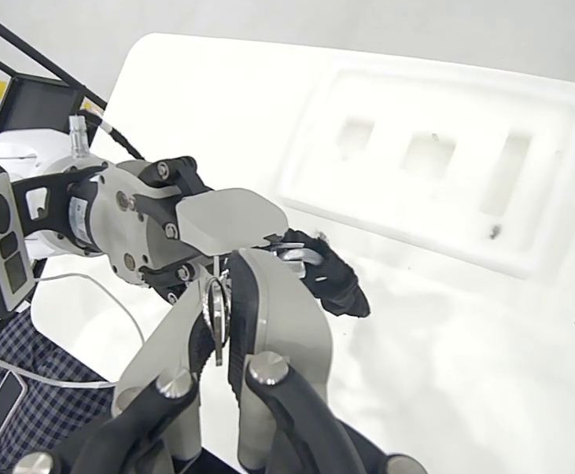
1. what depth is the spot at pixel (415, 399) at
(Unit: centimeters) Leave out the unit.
44.3
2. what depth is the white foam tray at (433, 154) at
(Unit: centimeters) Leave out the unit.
48.2
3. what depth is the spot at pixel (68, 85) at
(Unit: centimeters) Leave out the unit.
101.8
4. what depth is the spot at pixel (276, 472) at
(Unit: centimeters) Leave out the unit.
7.9
